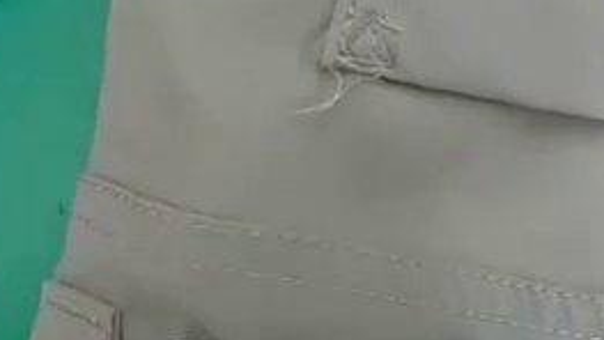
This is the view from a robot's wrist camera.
Input: please estimate depth for the surface at <341, 60>
[centimetres] Digits only.
Output: 11.5
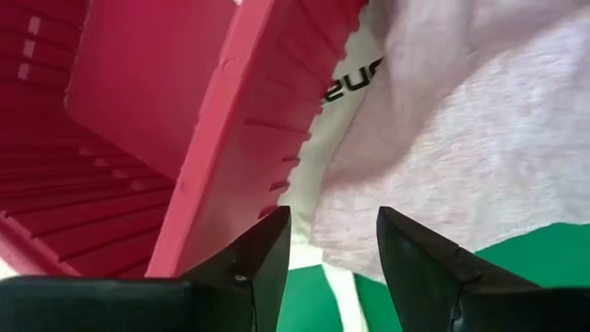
Input: please estimate depth for the surface at <183, 210>
[centimetres] Digits only.
Output: 15.3
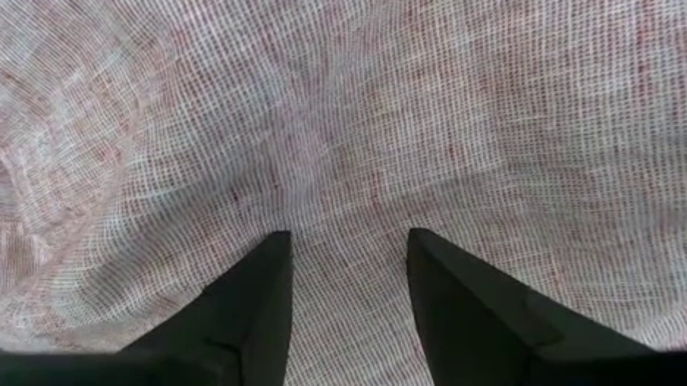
Input: please estimate depth for the surface at <278, 261>
[centimetres] Digits only.
Output: 8.4
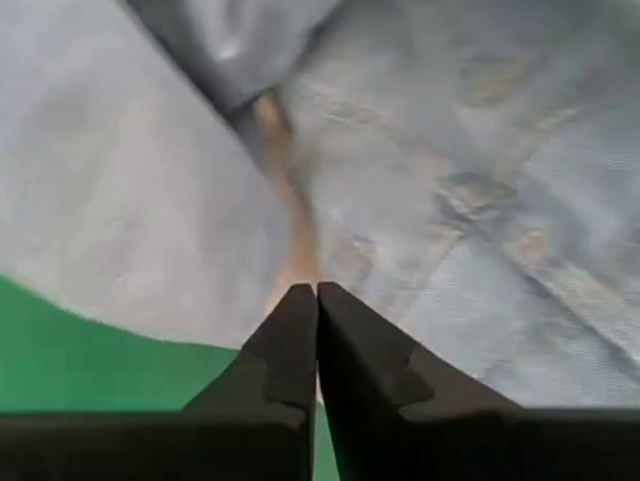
Input: please estimate depth for the surface at <0, 348>
[centimetres] Digits only.
Output: 34.6
